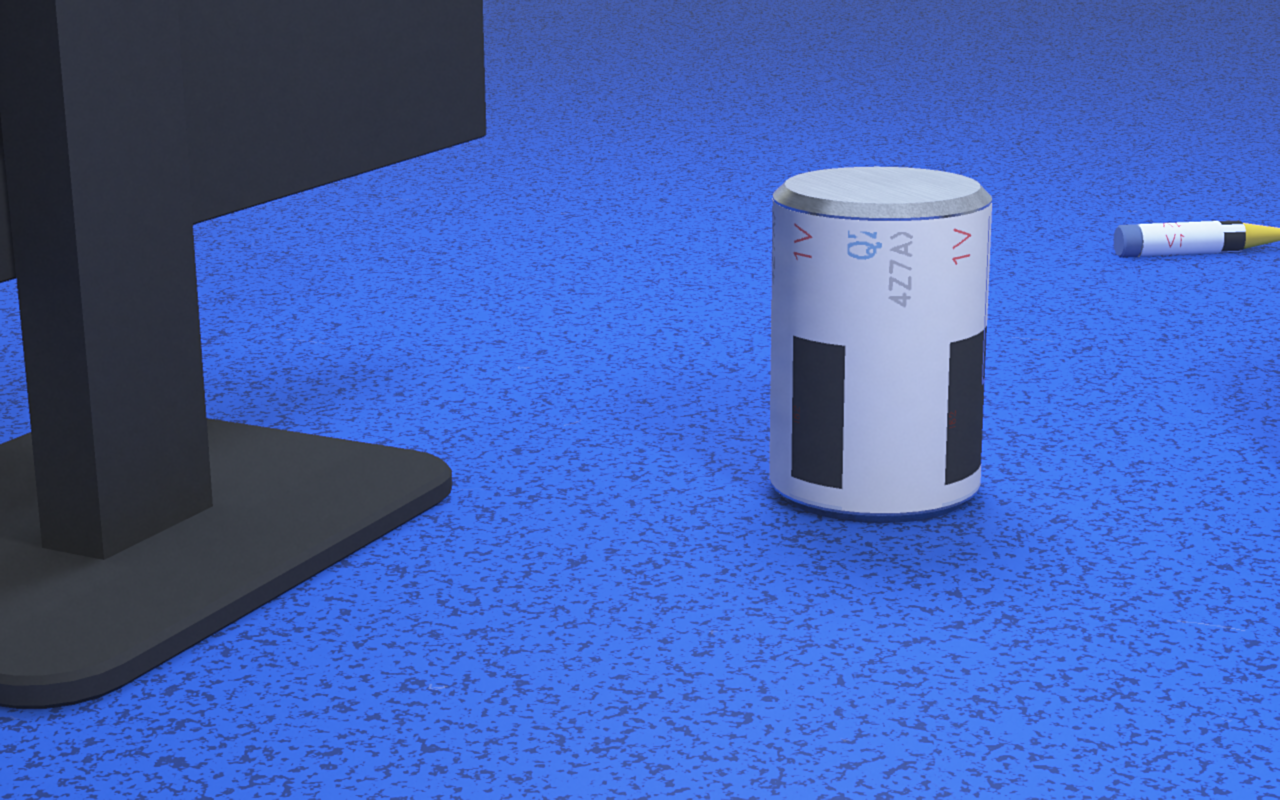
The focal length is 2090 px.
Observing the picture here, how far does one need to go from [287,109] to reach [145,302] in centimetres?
12.7

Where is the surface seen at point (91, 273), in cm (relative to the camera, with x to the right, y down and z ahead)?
(-16.6, -3.8, 63.0)

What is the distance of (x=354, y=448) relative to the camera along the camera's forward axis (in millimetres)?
758

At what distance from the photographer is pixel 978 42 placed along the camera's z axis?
1957 millimetres

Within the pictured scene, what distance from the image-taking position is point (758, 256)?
109.8 cm

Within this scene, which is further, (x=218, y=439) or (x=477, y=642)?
(x=218, y=439)

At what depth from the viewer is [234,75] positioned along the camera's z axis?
28.51 inches

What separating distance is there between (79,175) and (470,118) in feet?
0.90

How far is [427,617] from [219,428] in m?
0.19

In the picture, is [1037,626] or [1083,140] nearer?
[1037,626]

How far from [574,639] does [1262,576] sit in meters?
0.22

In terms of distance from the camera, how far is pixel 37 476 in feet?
2.15

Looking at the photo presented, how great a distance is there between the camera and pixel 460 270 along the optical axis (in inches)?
42.24

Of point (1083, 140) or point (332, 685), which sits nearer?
point (332, 685)

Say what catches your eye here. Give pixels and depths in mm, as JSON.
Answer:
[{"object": "marker", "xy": [1190, 238], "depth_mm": 1084}]

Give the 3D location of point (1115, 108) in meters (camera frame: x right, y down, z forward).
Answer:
(0.358, -0.219, 1.569)

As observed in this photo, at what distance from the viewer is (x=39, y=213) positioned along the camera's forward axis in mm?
626

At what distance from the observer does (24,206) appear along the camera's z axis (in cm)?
62.8
